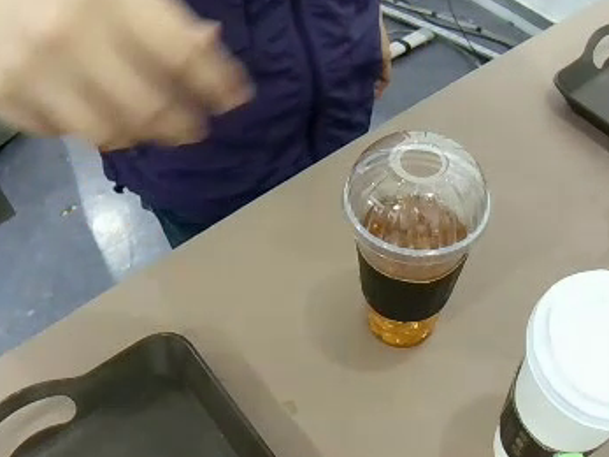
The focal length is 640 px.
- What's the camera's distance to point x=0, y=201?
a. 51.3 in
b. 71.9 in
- b. 71.9 in
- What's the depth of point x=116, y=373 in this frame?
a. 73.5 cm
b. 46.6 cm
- b. 46.6 cm
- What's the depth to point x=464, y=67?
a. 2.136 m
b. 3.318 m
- a. 2.136 m
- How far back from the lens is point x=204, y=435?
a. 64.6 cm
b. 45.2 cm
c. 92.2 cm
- b. 45.2 cm
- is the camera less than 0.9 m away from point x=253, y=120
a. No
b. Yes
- b. Yes
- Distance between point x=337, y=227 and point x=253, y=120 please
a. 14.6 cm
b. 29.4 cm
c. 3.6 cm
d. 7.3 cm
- a. 14.6 cm
